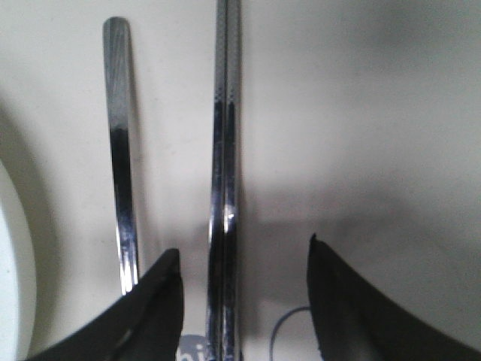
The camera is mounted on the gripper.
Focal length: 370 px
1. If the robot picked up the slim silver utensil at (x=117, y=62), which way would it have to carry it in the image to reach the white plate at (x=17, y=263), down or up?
down
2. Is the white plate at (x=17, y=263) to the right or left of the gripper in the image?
left
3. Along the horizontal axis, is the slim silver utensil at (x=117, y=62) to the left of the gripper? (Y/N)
Y
